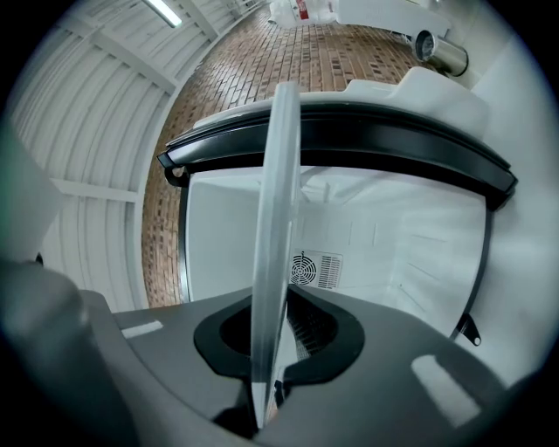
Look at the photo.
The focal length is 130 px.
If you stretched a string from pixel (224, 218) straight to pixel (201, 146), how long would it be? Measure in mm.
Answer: Roughly 139 mm.
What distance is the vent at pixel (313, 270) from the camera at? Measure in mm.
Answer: Roughly 326 mm.
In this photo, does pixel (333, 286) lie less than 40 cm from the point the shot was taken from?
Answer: Yep.
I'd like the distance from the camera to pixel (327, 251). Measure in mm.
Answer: Roughly 318 mm.
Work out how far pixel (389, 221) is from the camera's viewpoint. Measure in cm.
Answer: Roughly 27.0 cm.
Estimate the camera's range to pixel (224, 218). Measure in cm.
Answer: Roughly 22.9 cm.
